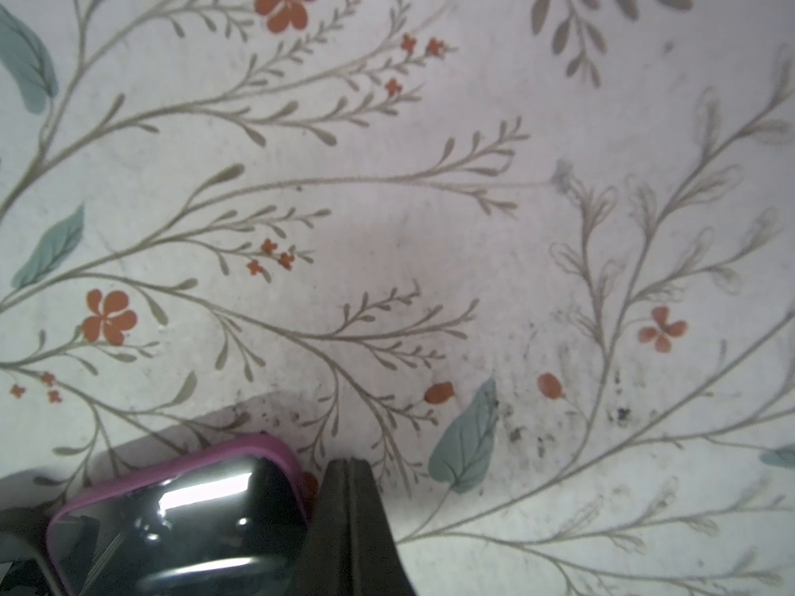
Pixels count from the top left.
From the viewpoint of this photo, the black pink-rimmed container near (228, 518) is 88 millimetres away.
